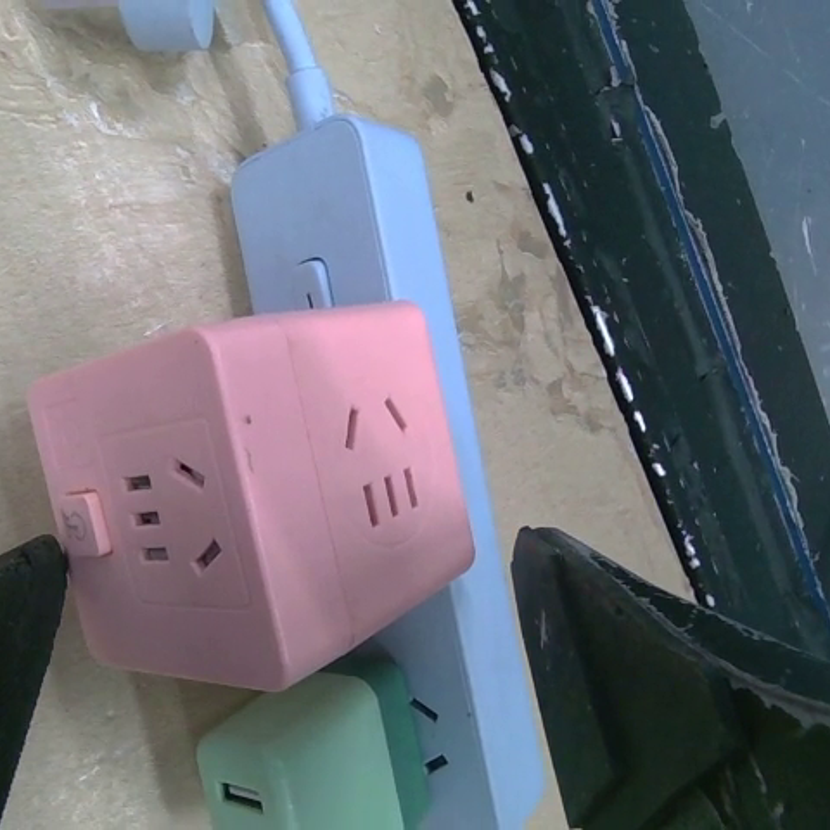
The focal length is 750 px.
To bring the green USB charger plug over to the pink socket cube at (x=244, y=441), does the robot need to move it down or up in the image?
up
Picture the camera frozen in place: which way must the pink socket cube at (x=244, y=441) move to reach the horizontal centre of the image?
right
